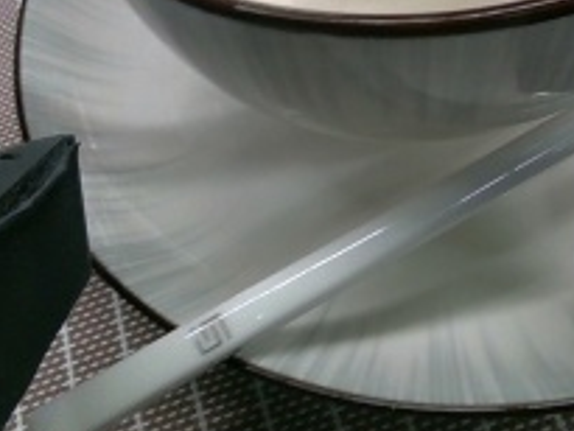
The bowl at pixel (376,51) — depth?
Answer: 0.065 m
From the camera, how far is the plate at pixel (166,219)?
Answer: 0.124 m
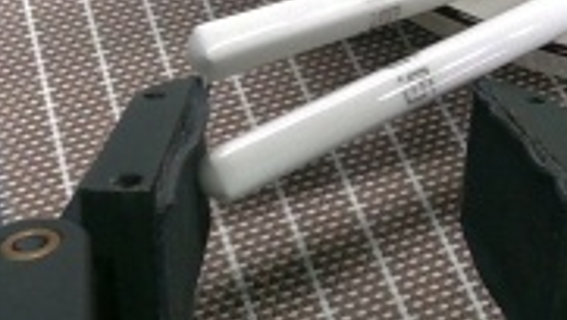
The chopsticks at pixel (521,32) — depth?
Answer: 0.095 m
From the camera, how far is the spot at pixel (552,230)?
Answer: 0.076 m
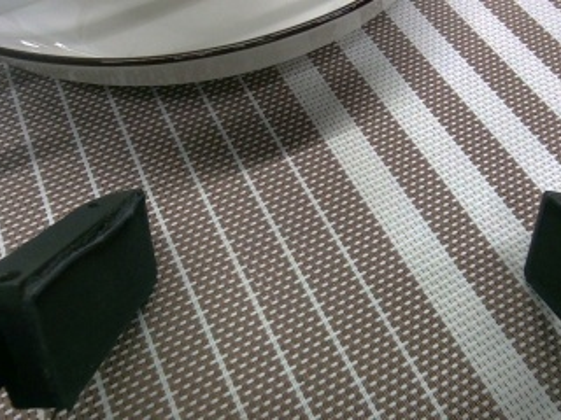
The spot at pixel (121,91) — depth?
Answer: 0.121 m
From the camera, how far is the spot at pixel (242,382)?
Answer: 0.086 m
